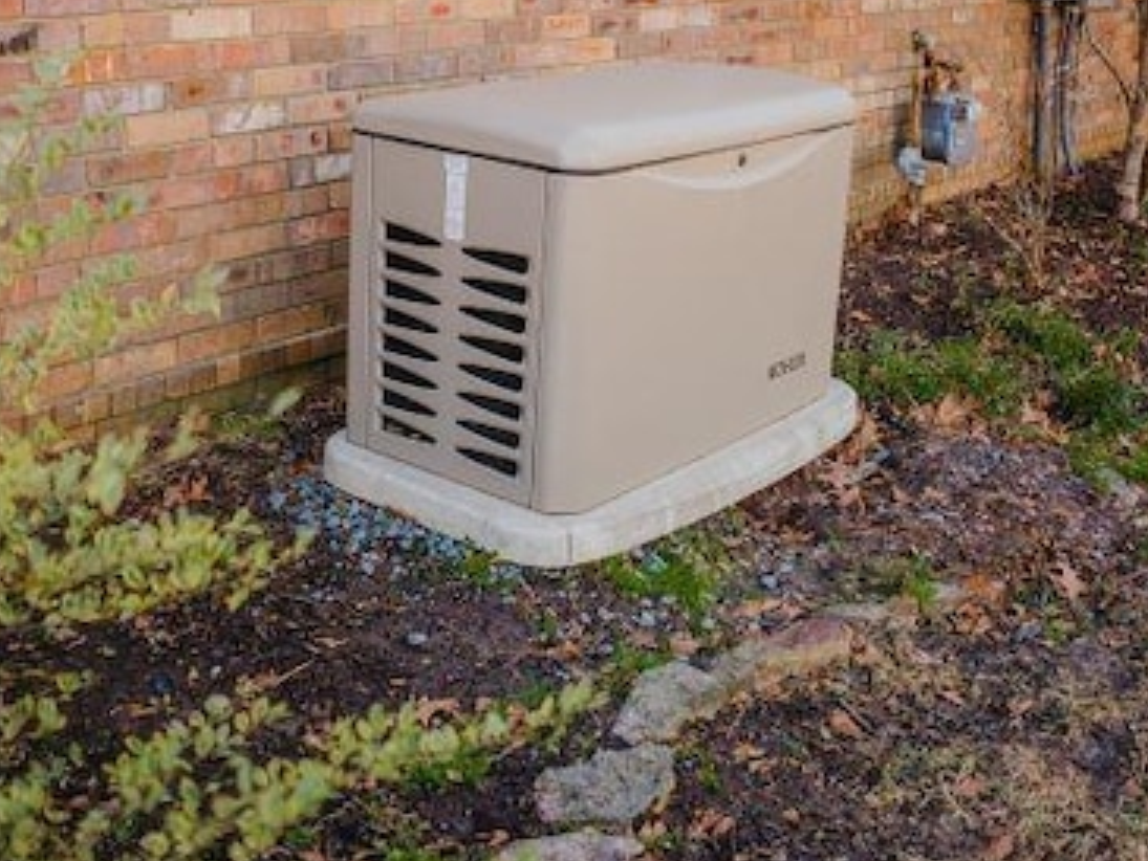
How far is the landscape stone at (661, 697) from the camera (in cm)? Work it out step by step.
Edges: (619, 741), (711, 672)
Actual span ~ 25.5 cm
Apparent span = sqrt((711 - 619)**2 + (741 - 672)**2) = 115 px
Focal length ~ 1580 px
Distance from the camera = focal length * actual span / apparent span = 1580 * 25.5 / 115 = 350.3 cm
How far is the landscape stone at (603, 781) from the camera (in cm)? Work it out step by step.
Edges: (534, 796), (674, 777)
Actual span ~ 28.5 cm
Apparent span = sqrt((674 - 534)**2 + (796 - 777)**2) = 141 px
Distance from the camera = focal length * actual span / apparent span = 1580 * 28.5 / 141 = 319.4 cm
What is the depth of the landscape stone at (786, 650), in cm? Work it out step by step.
Edges: (718, 680), (853, 628)
Actual span ~ 35.1 cm
Apparent span = sqrt((853 - 718)**2 + (680 - 628)**2) = 145 px
Distance from the camera = focal length * actual span / apparent span = 1580 * 35.1 / 145 = 382.5 cm
